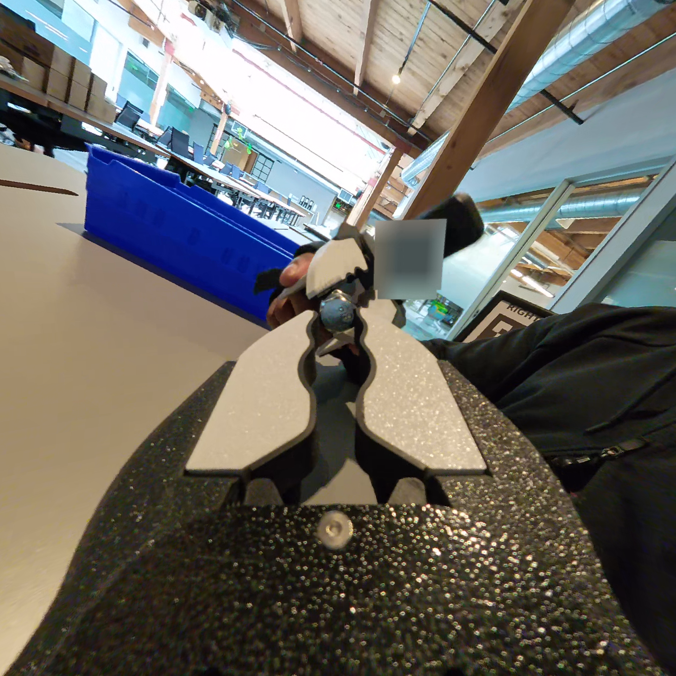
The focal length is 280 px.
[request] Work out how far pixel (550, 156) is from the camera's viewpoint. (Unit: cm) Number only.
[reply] 304.4
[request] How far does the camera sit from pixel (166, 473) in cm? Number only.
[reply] 6.2
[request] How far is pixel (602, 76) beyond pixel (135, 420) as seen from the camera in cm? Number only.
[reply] 252.8
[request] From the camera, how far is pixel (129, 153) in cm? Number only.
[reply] 243.1
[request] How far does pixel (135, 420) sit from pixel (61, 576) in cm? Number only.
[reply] 8.5
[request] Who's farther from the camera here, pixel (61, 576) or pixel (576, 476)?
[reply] pixel (576, 476)
